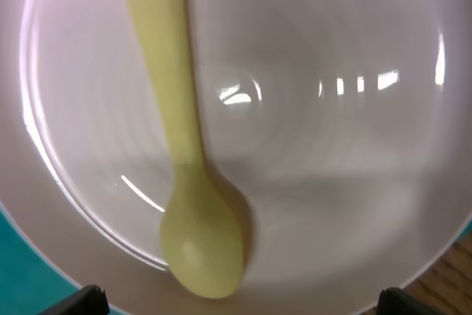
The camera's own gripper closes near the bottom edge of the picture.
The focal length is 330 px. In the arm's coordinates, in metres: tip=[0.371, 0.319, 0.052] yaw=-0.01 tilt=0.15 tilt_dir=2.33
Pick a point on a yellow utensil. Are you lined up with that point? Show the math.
Yellow utensil: pixel (199, 225)
Going straight down, the gripper lands at: (253, 229)
Error right in the picture ≈ -0.022 m
Error up in the picture ≈ 0.004 m
Picture right, in the arm's axes = (cos(yaw), sin(yaw)) = (cos(-0.01), sin(-0.01)) = (1.000, -0.010)
Picture up, in the arm's axes = (-sin(yaw), cos(yaw)) = (0.010, 1.000)
Move = error right · picture right + error up · picture up = -0.022 · (1.000, -0.010) + 0.004 · (0.010, 1.000) = (-0.022, 0.004) m
Goal = tip + move = (0.371, 0.319) + (-0.022, 0.004) = (0.349, 0.323) m
Distance to move = √((-0.022)² + 0.004²) = 0.022 m
Lined up (within 0.02 m)? 0.022 ≥ 0.02, so no
